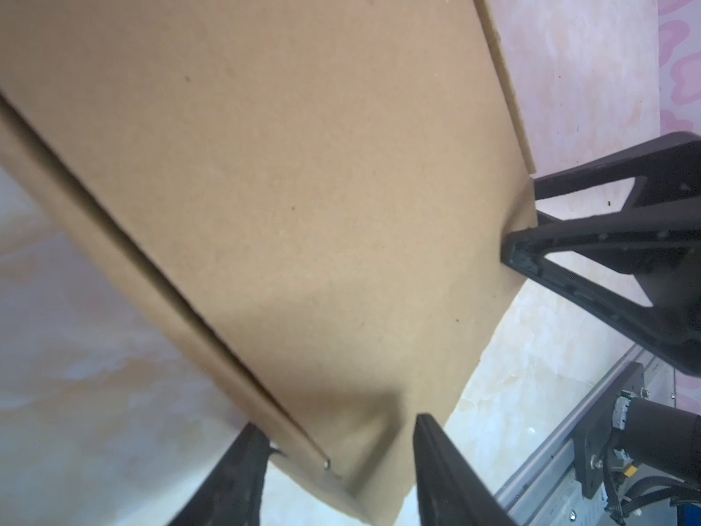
Distance of pixel (127,399) from the lens? (Unit: cm)
Answer:
9.7 centimetres.
Distance of pixel (15,29) from the lens? (Unit: cm)
Answer:
4.2 centimetres.
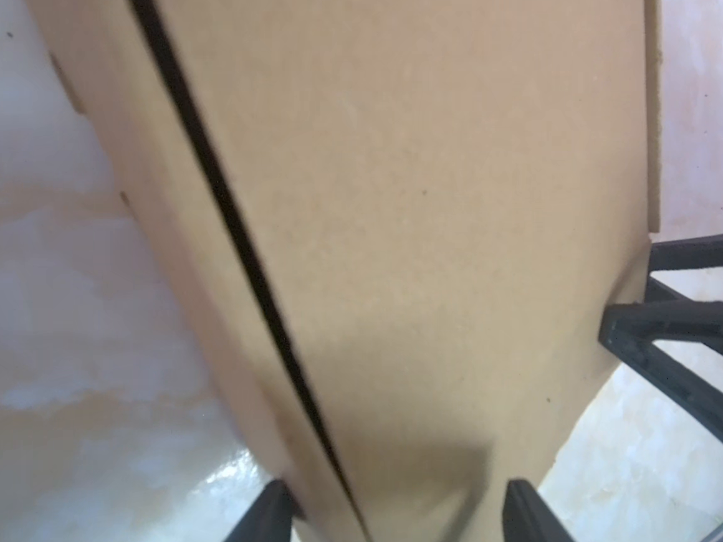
Distance of pixel (164,375) from the lens? (Unit: cm)
Answer:
12.2 centimetres.
Distance of pixel (578,240) from the lens? (Unit: cm)
Answer:
11.5 centimetres.
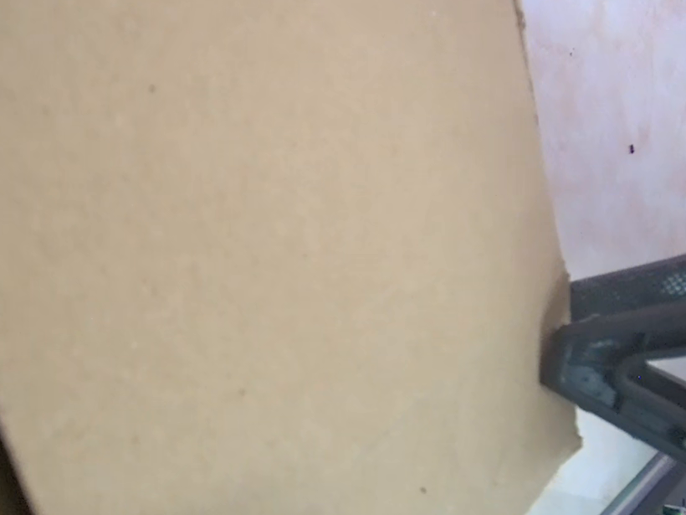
Distance of pixel (653,197) from the lens? (Unit: cm)
Answer:
44.6 centimetres.
Distance of pixel (669,153) from the lens? (Unit: cm)
Answer:
48.0 centimetres.
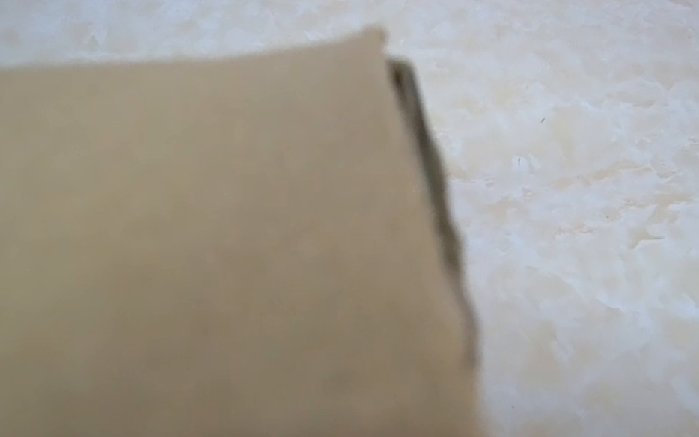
Distance of pixel (512,130) from the lens? (Unit: cm)
Answer:
40.8 centimetres.
Distance of pixel (575,412) from the lens? (Unit: cm)
Answer:
28.4 centimetres.
